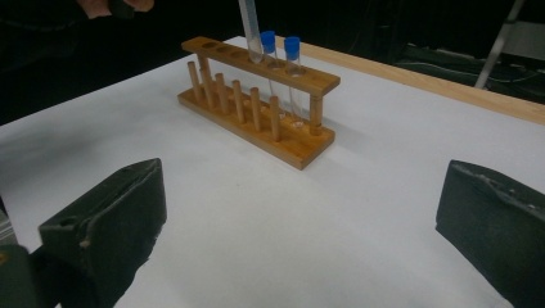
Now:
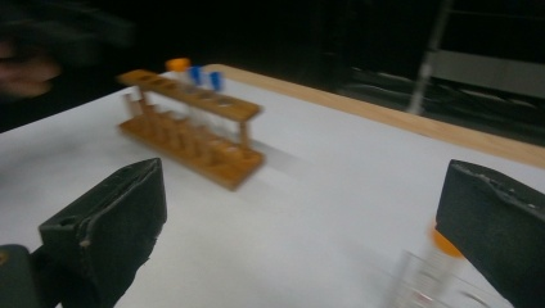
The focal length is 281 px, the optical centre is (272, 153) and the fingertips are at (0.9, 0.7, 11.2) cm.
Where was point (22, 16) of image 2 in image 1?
out of view
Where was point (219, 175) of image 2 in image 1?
[286, 151]
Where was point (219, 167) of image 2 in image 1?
[286, 143]
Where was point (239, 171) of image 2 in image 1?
[308, 148]
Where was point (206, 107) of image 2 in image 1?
[276, 77]
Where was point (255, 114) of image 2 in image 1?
[331, 86]
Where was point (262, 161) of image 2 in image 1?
[333, 138]
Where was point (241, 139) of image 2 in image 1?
[311, 113]
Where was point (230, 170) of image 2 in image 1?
[298, 146]
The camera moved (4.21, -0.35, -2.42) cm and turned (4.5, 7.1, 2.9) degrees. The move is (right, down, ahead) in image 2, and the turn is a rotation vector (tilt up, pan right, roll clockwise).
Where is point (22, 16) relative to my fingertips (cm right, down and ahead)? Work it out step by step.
Same point in image 1: out of view, so can't triangulate
Estimated depth ≈ 22.4 cm
Right of the camera ≈ -20.1 cm
Down from the camera ≈ -11.1 cm
From the fingertips = (right, down, depth) - fingertips = (-20.1, -11.1, 22.4) - (0.9, 0.7, 11.2) = (-21.0, -11.8, 11.2) cm
Between the fingers? no
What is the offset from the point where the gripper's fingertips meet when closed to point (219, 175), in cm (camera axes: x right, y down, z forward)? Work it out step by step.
Same point in image 1: (286, 151)
Lens distortion: small
With the camera's turn undone = (286, 151) rotated by (-4.5, -7.1, -2.9) degrees = (252, 173)
Shift in x = 252 - 219 = 33 px
Pixels from centre = 252 - 272 = -20 px
Depth = (focal length * move right - pixels from centre * move ahead) / shift = (281 * 4.21 - (-20) * (-2.42)) / 33 = (1183.01 - 48.4) / 33 = 1134.61 / 33 = 34.4 cm
Right of the camera = (x - centre x) * depth / focal length = (219 - 272) * 34.4 / 281 = -6.5 cm
Down from the camera = (y - centre y) * depth / focal length = (175 - 153) * 34.4 / 281 = 2.7 cm
From the fingertips = (right, down, depth) - fingertips = (-6.5, 2.7, 34.4) - (0.9, 0.7, 11.2) = (-7.4, 2.0, 23.2) cm
Between the fingers? no
